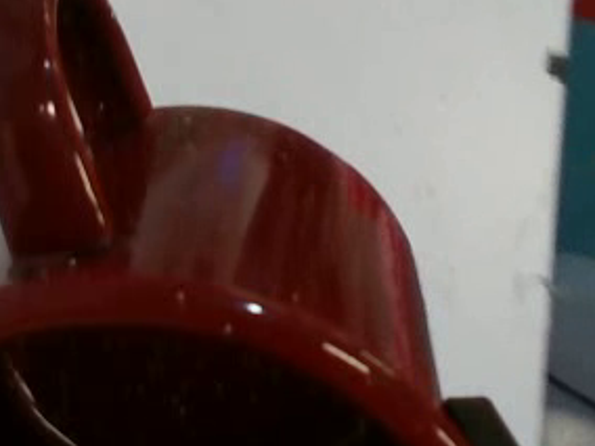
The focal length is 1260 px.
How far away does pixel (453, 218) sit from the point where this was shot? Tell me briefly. 22.5 inches, roughly.
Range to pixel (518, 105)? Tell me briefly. Close to 24.0 inches.
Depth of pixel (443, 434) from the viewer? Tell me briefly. Maybe 5.4 inches.
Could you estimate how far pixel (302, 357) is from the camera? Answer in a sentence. Pixel (302, 357) sits about 5.2 inches away.
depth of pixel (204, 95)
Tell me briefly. About 22.8 inches.
